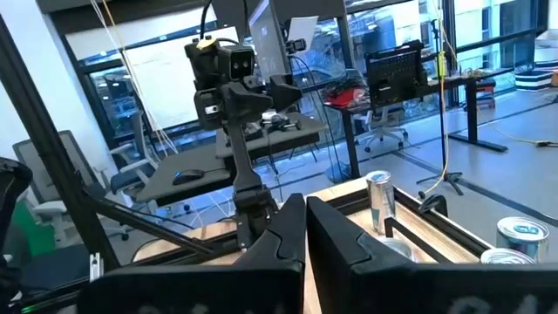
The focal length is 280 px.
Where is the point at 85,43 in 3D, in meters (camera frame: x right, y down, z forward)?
(-2.298, -1.311, 3.215)

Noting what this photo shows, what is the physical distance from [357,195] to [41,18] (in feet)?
12.68

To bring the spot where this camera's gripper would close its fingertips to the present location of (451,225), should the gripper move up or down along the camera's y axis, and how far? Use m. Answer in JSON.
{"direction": "down", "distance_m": 0.126}

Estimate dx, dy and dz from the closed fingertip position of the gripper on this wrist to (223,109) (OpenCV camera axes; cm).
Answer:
(-9.8, -8.7, 29.9)

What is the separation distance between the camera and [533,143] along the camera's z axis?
9.016ft

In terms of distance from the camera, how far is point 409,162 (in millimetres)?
3022

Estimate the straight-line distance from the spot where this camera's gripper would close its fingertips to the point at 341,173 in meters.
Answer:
3.10

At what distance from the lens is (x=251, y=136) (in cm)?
118.2

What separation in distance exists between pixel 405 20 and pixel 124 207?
4.23 m

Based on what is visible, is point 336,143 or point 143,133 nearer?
point 143,133

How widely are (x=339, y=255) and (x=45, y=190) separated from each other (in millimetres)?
3437

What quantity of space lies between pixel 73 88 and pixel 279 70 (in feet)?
10.10

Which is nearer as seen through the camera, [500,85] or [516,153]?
[516,153]

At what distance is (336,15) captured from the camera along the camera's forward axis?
3634 millimetres

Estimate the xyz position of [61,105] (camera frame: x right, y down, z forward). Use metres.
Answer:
(-2.427, -0.566, 3.038)

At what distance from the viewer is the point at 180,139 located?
3326 mm

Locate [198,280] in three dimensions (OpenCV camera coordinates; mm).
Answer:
(-11, 15, 34)

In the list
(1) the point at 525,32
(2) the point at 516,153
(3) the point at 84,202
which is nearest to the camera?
(3) the point at 84,202

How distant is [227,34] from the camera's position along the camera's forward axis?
3.44 meters

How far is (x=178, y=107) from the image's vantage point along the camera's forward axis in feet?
10.60

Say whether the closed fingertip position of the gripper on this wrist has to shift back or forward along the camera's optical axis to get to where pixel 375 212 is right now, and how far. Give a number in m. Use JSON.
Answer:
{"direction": "forward", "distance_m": 0.521}

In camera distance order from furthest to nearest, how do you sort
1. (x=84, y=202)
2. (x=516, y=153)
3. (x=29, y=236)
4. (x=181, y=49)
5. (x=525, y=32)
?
(x=525, y=32) → (x=181, y=49) → (x=516, y=153) → (x=29, y=236) → (x=84, y=202)

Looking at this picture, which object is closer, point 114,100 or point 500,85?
point 114,100

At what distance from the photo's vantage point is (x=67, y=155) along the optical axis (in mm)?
585

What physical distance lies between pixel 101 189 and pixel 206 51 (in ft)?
9.82

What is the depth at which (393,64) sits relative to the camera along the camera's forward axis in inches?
90.46

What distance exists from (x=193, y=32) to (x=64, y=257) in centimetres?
264.5
